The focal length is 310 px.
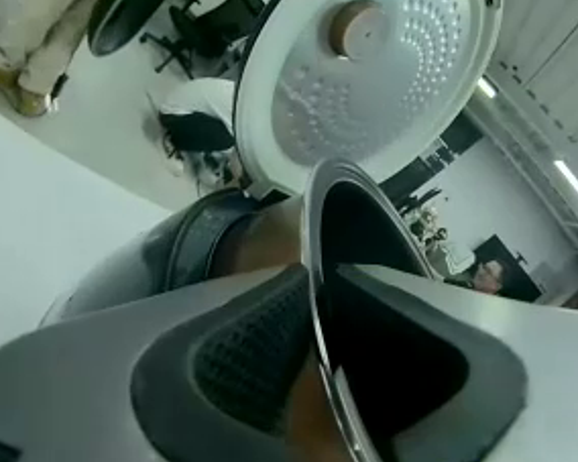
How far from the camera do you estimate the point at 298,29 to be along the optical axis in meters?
0.137

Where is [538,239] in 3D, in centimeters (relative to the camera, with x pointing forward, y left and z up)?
(401.3, -373.7, -40.3)

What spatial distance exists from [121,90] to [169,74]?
739mm

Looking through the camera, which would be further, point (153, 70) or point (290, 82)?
point (153, 70)

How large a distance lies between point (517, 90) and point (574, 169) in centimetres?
114.9

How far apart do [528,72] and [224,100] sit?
3134mm

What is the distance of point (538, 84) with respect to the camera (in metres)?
2.377

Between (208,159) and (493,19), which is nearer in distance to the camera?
(493,19)

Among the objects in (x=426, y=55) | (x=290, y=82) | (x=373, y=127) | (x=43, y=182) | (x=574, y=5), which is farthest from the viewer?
(x=574, y=5)

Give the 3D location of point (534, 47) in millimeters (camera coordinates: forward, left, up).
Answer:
(1990, -2338, 1533)

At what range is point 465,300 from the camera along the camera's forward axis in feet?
0.275

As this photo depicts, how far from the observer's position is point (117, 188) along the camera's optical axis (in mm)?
413

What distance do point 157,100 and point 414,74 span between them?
219.6 cm

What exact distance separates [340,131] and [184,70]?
9.218 feet

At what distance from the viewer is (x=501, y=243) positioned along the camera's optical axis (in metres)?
4.218

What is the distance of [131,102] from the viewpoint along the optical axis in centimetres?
174.2

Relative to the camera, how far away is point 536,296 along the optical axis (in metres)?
4.106

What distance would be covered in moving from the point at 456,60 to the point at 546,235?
5.281 meters

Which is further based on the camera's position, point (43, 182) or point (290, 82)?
point (43, 182)

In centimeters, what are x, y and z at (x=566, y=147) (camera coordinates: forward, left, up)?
(262.6, -313.5, 68.2)

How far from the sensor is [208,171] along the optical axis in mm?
2110

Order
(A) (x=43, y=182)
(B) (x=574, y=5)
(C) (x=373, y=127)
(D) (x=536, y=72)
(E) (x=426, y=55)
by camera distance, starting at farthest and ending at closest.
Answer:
1. (D) (x=536, y=72)
2. (B) (x=574, y=5)
3. (A) (x=43, y=182)
4. (C) (x=373, y=127)
5. (E) (x=426, y=55)

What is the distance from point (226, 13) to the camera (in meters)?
2.350
